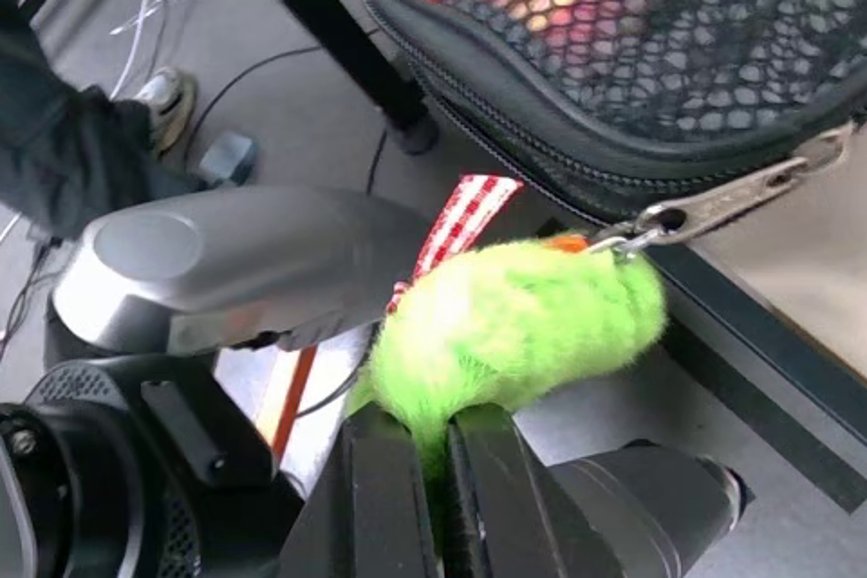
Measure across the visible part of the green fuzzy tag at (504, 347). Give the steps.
Real span ≈ 2.1 cm
Edge pixels: (452, 256), (534, 399)
Span in pixels = √((534 − 452)² + (399 − 256)²) = 165 px
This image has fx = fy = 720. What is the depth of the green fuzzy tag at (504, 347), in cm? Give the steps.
Depth = focal length × real span ÷ span in pixels = 720 × 2.1 ÷ 165 = 9.2 cm
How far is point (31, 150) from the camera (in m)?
0.899
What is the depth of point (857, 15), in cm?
13.2
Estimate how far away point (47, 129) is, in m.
0.902
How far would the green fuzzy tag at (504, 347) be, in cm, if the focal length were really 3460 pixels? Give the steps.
Depth = focal length × real span ÷ span in pixels = 3460 × 2.1 ÷ 165 = 44.0 cm
